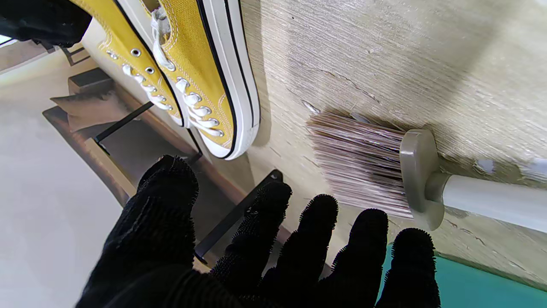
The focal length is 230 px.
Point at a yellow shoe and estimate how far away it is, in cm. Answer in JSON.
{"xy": [190, 29], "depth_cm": 15.9}
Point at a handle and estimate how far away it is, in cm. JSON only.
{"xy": [511, 203], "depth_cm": 10.7}
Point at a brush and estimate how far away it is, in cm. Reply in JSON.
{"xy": [377, 159], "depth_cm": 15.3}
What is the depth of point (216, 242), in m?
0.280
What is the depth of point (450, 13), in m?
0.091
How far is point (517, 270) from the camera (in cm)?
15.0
